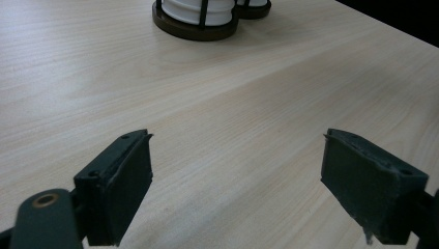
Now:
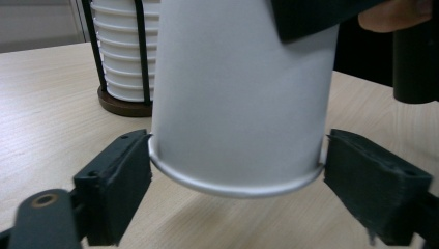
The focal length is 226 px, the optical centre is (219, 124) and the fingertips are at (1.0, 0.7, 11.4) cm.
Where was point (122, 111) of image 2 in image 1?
[176, 31]
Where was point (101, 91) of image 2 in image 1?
[156, 8]
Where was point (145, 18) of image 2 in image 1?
out of view
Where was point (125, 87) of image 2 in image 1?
[182, 6]
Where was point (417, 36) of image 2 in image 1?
out of view
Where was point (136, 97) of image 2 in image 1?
[191, 18]
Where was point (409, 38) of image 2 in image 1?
out of view
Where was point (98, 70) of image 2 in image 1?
out of view
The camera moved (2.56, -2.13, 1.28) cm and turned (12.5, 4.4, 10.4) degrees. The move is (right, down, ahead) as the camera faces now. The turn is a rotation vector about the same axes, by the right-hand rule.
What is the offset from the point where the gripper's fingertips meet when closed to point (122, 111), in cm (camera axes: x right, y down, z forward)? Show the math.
Match in image 1: (176, 31)
Lens distortion: small
Without the rotation = (176, 31) rotated by (-12.5, -4.4, -10.4) degrees = (150, 93)
Shift in x = 150 − 122 = 28 px
Pixels from centre = 150 − 219 = -69 px
Depth = (focal length × move right − pixels from centre × move ahead) ÷ shift = (226 × 2.56 − (-69) × 1.28) ÷ 28 = (578.56 − (-88.32)) ÷ 28 = 666.88 ÷ 28 = 23.8 cm
Right of the camera = (x − centre x) × depth ÷ focal length = (122 − 219) × 23.8 ÷ 226 = -10.2 cm
Down from the camera = (y − centre y) × depth ÷ focal length = (111 − 124) × 23.8 ÷ 226 = -1.4 cm
Offset = (right, down, depth) − fingertips = (-10.2, -1.4, 23.8) − (1.0, 0.7, 11.4) = (-11.2, -2.1, 12.4) cm
Between the fingers? no
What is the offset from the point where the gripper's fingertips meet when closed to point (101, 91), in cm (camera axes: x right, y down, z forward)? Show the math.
Match in image 1: (156, 8)
Lens distortion: small
Without the rotation = (156, 8) rotated by (-12.5, -4.4, -10.4) degrees = (128, 76)
Shift in x = 128 − 101 = 27 px
Pixels from centre = 128 − 219 = -91 px
Depth = (focal length × move right − pixels from centre × move ahead) ÷ shift = (226 × 2.56 − (-91) × 1.28) ÷ 27 = (578.56 − (-116.48)) ÷ 27 = 695.04 ÷ 27 = 25.7 cm
Right of the camera = (x − centre x) × depth ÷ focal length = (101 − 219) × 25.7 ÷ 226 = -13.4 cm
Down from the camera = (y − centre y) × depth ÷ focal length = (91 − 124) × 25.7 ÷ 226 = -3.8 cm
Offset = (right, down, depth) − fingertips = (-13.4, -3.8, 25.7) − (1.0, 0.7, 11.4) = (-14.4, -4.5, 14.3) cm
Between the fingers? no
